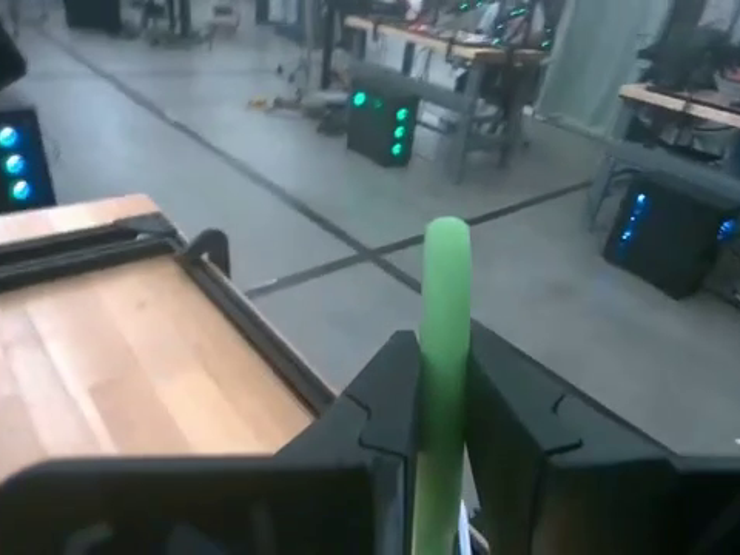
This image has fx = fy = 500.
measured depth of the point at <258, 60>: 5.2 metres.
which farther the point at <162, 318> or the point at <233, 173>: The point at <233, 173>.
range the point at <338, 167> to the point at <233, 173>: 0.7 metres.
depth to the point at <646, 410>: 1.7 metres.
